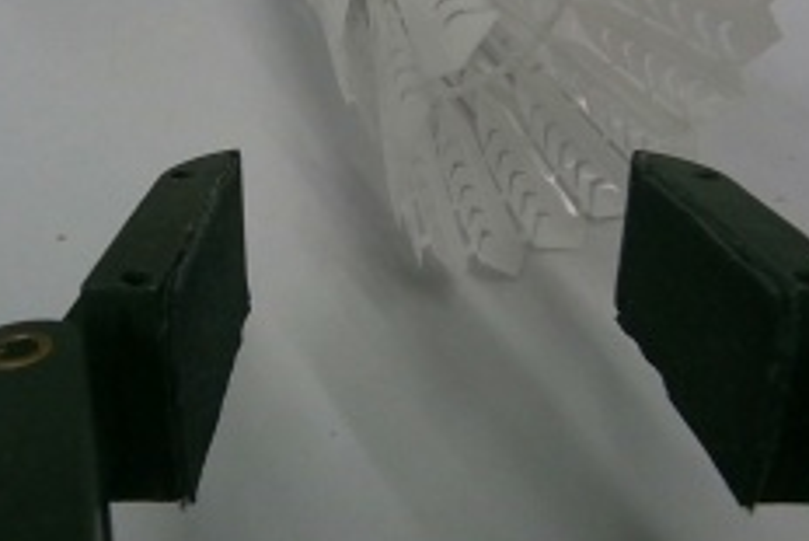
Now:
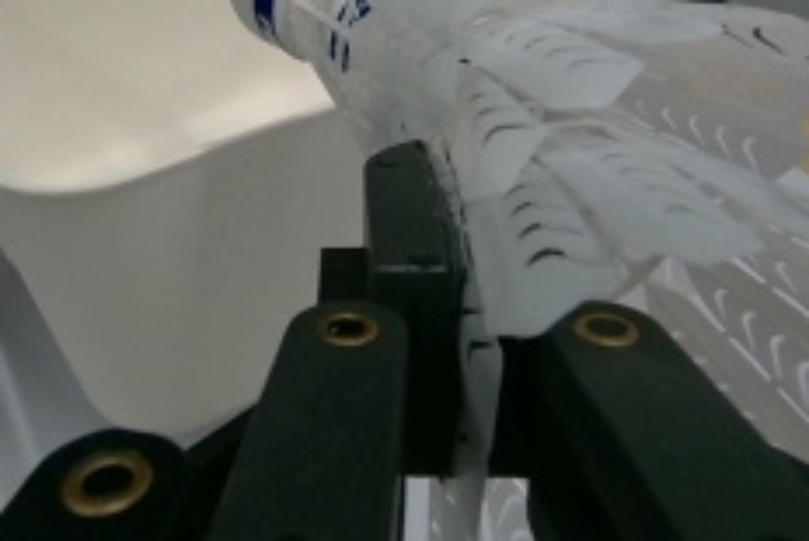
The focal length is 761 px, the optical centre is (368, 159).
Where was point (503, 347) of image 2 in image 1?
on the gripper
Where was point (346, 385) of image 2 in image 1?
on the gripper
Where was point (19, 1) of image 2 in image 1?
out of view
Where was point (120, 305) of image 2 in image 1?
out of view
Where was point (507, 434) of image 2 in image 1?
on the gripper
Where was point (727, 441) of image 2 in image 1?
on the gripper
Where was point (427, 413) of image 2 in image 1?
on the gripper
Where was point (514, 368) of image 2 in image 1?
on the gripper
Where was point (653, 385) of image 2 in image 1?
on the gripper
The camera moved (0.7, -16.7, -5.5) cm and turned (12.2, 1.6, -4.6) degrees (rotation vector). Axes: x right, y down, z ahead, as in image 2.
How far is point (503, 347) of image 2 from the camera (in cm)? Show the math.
In image 1: it moves with the camera, so can't triangulate
Estimated depth ≈ 7.2 cm
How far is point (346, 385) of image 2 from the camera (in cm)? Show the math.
In image 1: it moves with the camera, so can't triangulate
Estimated depth ≈ 6.1 cm
